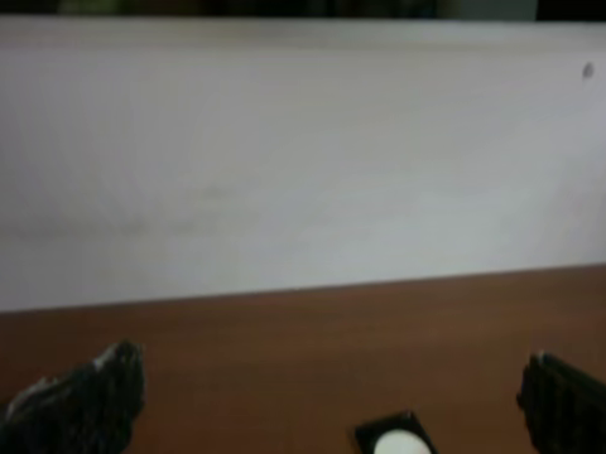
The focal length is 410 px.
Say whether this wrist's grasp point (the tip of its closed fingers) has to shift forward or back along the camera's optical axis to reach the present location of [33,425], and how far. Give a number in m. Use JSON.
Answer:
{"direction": "back", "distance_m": 0.029}

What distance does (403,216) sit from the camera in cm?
62.3

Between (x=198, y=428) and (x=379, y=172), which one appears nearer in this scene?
(x=198, y=428)

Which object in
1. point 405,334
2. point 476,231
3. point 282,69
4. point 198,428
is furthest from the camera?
point 476,231

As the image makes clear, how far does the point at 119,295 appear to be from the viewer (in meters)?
0.646

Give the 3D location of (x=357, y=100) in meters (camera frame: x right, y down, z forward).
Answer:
(0.075, -0.171, 0.548)

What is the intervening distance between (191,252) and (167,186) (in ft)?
0.350

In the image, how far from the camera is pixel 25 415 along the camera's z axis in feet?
0.218

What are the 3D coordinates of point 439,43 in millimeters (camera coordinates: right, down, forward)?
(181, -243, 525)

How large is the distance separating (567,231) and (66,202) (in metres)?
0.773

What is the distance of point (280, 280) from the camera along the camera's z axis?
657mm

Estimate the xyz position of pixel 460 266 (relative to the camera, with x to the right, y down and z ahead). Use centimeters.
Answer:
(26.6, 6.7, 67.0)

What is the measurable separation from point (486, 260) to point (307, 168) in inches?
13.64

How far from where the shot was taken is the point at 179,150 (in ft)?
1.841

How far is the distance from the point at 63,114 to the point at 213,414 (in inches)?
15.99

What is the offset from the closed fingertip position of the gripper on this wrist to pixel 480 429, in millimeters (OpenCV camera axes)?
(184, 185, 329)

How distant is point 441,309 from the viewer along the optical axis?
61.7 cm

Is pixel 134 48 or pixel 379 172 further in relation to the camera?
pixel 379 172

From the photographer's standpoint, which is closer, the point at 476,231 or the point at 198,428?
the point at 198,428

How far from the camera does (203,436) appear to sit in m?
0.439

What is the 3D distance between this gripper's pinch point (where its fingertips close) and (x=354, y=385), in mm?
430

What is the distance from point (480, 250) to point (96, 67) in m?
0.608

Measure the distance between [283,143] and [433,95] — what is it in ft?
0.713

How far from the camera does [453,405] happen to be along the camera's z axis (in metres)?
0.453

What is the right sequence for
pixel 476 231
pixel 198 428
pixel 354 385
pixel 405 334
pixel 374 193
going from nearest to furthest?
pixel 198 428 < pixel 354 385 < pixel 405 334 < pixel 374 193 < pixel 476 231

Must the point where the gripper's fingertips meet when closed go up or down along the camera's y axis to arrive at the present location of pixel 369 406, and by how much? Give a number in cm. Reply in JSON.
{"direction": "down", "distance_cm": 17.2}

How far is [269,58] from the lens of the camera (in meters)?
0.522
